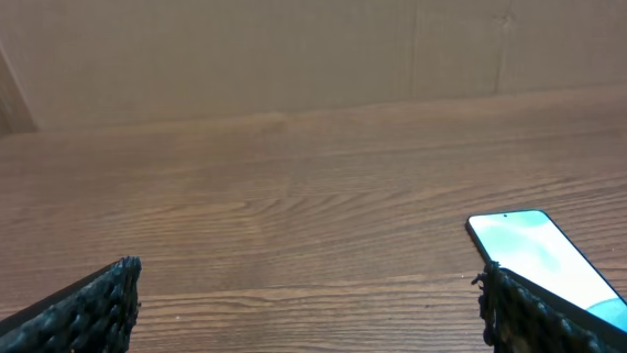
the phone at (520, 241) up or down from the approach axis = down
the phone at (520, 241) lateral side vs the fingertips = right
